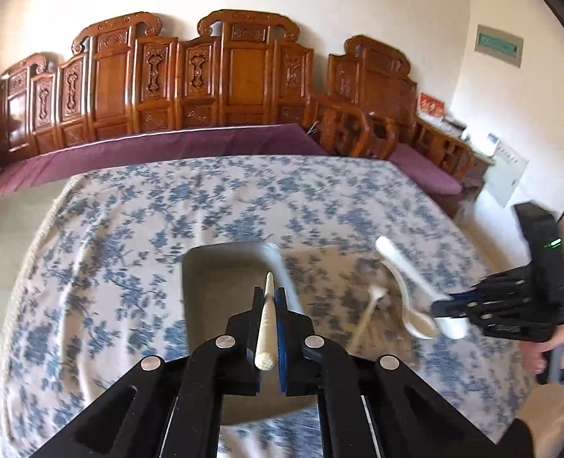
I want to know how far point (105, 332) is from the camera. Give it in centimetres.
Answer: 22.1 cm.
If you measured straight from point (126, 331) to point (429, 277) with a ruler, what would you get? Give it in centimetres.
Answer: 49.2 cm.
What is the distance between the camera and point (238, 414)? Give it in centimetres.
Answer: 18.9 cm.
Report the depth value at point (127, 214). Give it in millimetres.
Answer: 384 mm.
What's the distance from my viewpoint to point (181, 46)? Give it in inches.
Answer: 33.5 in.
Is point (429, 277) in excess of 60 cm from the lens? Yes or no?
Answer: No.
